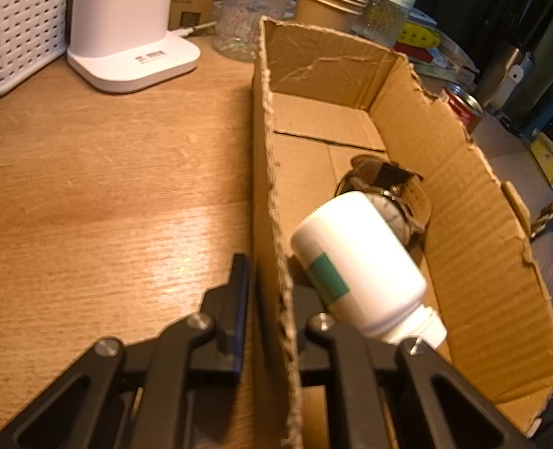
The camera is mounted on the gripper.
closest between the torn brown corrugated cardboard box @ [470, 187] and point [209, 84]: The torn brown corrugated cardboard box @ [470, 187].
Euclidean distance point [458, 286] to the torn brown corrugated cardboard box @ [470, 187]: 5.7 cm.
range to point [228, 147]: 18.3 cm.
